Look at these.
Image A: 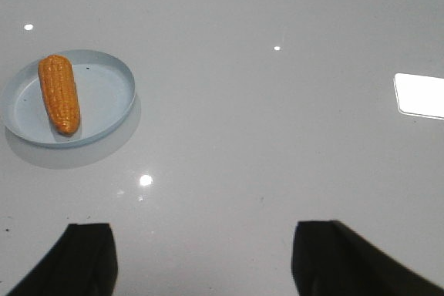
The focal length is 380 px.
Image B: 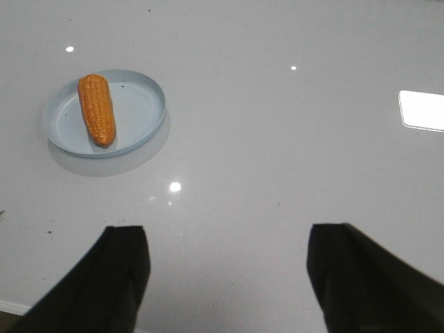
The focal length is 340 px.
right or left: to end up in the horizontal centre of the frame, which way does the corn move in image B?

Right.

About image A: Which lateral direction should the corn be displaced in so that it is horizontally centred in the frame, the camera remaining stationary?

Right.

